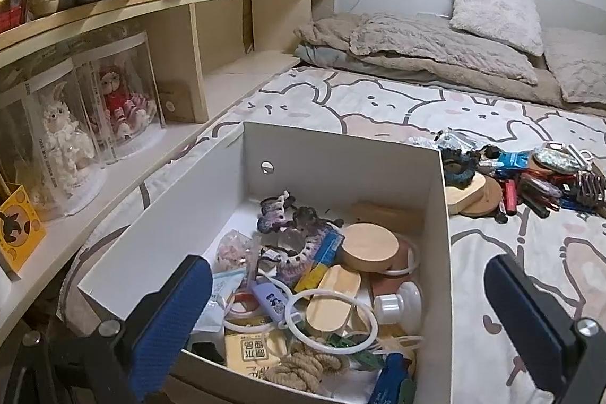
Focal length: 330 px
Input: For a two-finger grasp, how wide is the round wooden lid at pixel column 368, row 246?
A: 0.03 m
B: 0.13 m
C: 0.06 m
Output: C
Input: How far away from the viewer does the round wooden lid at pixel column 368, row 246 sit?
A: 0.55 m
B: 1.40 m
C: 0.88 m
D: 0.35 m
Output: D
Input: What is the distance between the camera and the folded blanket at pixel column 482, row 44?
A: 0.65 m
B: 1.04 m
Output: B
